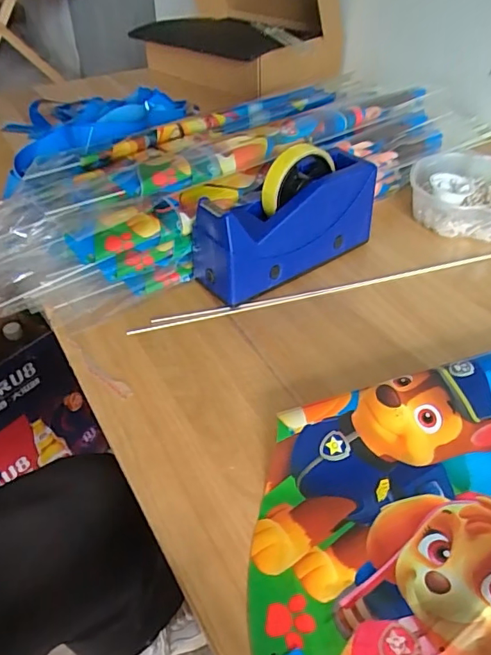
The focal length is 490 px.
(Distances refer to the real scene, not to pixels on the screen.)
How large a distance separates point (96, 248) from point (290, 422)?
9.97 inches

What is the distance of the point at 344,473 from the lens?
34.8 cm

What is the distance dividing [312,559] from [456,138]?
678mm

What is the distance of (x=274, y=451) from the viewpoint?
360 mm

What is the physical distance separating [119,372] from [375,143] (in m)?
0.428

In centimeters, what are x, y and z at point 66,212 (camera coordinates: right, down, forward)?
(-17.3, -11.1, 48.7)

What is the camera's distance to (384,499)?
0.335m

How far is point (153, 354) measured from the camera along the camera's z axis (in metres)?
0.454

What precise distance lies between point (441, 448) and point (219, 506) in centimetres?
17.2

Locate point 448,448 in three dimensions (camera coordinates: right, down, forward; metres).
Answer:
(0.154, 0.092, 0.363)

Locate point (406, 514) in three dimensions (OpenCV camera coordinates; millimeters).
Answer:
(110, 128, 327)

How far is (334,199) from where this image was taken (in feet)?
1.637

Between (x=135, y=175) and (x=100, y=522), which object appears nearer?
(x=100, y=522)

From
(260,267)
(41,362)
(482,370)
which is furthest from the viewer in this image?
(41,362)

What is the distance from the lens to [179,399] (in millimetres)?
410

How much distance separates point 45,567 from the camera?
33.7 centimetres

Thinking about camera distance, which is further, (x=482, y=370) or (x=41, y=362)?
(x=41, y=362)

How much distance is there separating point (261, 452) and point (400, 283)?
26.4 centimetres

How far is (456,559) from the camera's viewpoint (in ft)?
0.988

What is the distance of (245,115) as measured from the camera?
0.703 m

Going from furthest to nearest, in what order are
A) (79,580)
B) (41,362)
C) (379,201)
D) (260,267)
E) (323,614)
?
(41,362)
(379,201)
(260,267)
(79,580)
(323,614)

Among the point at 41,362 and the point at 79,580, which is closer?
the point at 79,580

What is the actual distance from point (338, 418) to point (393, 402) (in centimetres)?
4.8
